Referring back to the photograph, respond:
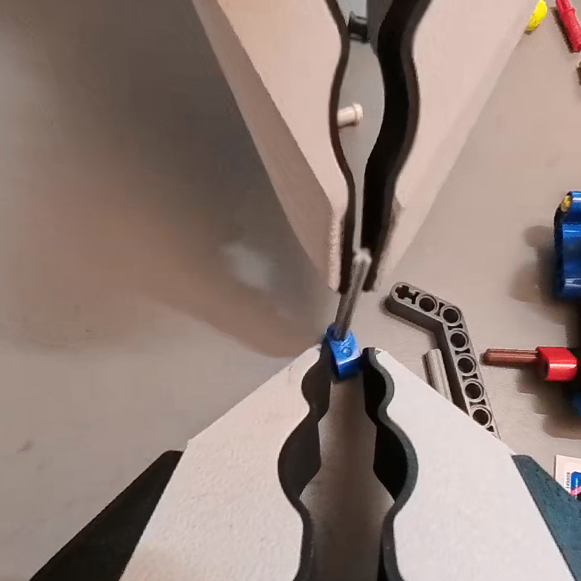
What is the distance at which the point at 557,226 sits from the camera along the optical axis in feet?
0.557

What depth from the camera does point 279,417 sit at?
3.98 inches

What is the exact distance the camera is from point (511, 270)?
0.171m

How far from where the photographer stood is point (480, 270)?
170mm

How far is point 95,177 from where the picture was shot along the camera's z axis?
0.181 m

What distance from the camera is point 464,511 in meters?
0.074
